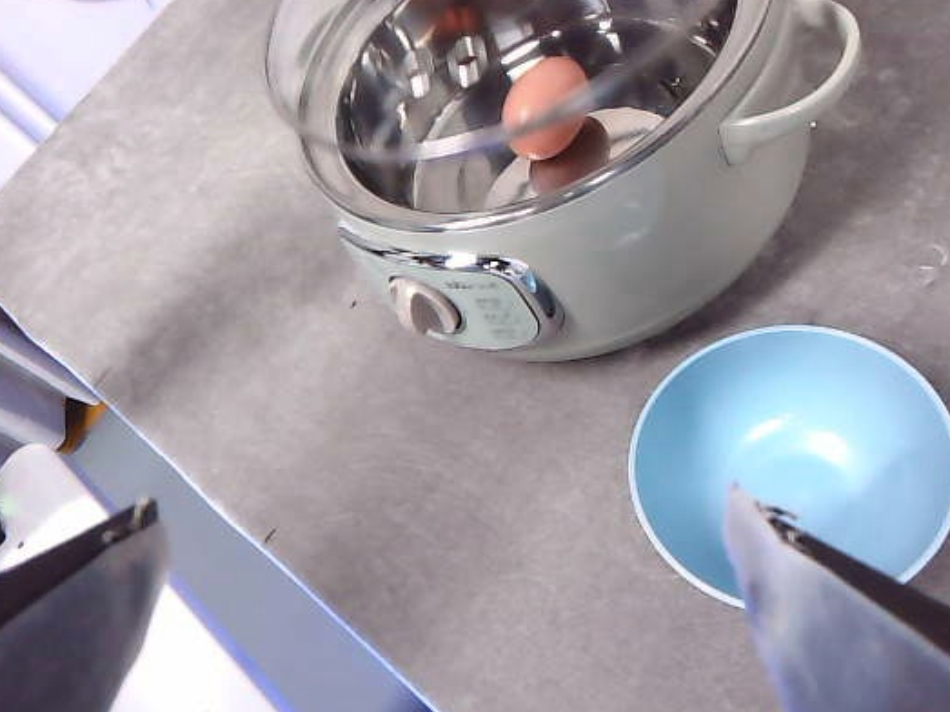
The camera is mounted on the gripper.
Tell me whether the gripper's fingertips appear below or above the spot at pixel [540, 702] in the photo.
above
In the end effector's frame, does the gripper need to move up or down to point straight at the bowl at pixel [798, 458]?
down
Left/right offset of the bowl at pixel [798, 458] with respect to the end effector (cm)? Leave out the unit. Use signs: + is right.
15.2
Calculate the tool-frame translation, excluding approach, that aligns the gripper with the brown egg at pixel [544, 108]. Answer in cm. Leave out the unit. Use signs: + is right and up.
4.7, 4.3
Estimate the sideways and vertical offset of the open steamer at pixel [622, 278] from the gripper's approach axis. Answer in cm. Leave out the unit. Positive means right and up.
7.6, -2.4
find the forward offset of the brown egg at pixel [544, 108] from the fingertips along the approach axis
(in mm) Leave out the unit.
322
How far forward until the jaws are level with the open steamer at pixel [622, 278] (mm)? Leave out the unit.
240
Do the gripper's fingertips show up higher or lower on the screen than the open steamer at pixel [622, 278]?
lower
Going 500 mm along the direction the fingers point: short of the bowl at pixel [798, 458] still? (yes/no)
no
